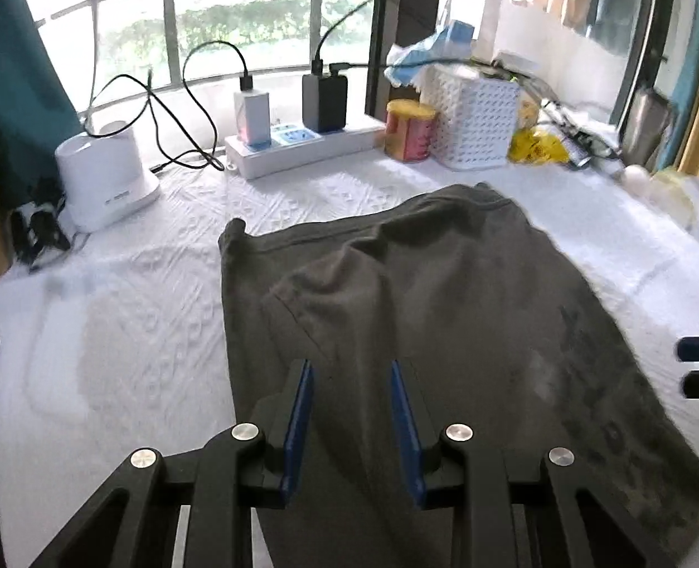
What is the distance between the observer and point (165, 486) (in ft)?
0.202

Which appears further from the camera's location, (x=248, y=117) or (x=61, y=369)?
(x=248, y=117)

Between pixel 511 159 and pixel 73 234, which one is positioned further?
pixel 511 159

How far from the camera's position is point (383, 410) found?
162mm

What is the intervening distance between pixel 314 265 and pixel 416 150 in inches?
8.64

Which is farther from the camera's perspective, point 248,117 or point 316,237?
point 248,117

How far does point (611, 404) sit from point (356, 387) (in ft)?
0.568

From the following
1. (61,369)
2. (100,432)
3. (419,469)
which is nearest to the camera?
(419,469)

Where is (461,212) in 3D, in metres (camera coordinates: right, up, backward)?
(0.092, 0.059, -0.268)

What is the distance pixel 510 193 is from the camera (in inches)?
13.63

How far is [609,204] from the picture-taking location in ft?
1.163

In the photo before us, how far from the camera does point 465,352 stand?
0.648 ft

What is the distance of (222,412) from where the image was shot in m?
0.168

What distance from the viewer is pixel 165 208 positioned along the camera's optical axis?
0.957 feet

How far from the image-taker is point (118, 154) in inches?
10.61

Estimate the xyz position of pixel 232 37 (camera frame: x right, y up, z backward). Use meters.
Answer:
(-0.605, 1.265, -1.365)

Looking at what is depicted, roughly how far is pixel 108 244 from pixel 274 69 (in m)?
1.736

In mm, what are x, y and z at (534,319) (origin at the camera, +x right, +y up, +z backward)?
(130, -26, -217)

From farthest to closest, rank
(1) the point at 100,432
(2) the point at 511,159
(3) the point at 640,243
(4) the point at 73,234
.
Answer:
(2) the point at 511,159, (3) the point at 640,243, (4) the point at 73,234, (1) the point at 100,432

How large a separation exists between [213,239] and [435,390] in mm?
202

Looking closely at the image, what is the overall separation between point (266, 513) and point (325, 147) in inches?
13.64

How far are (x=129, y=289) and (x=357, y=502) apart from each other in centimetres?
21.0

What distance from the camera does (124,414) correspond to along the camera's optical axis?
156mm
